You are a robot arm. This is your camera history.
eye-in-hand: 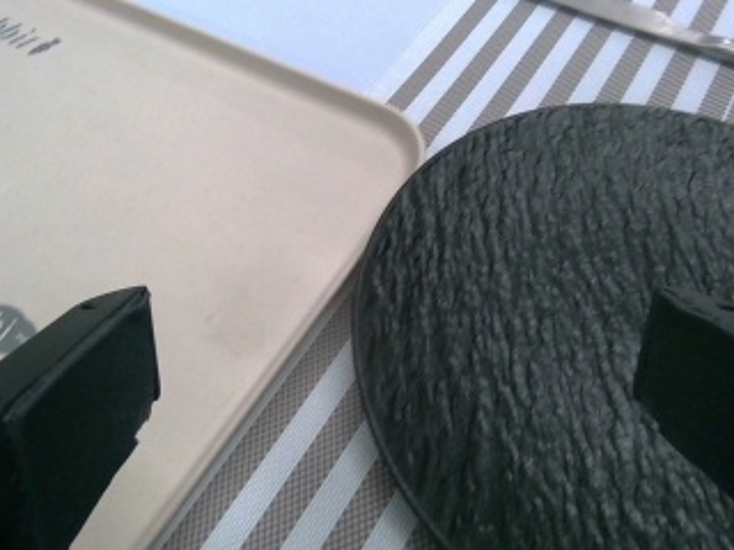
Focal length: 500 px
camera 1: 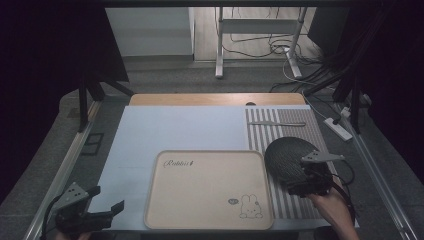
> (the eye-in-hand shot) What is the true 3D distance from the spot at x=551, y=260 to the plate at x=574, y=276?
1.0 centimetres
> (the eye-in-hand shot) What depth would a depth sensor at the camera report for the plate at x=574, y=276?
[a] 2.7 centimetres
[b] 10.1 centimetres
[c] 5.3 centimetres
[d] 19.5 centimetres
d
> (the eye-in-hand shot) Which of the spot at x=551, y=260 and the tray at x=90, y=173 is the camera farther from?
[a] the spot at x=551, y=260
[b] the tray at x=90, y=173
b
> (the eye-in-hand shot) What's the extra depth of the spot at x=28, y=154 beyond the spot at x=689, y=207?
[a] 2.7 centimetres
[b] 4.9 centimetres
b
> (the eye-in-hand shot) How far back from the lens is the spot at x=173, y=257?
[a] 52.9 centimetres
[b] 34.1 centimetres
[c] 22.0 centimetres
c
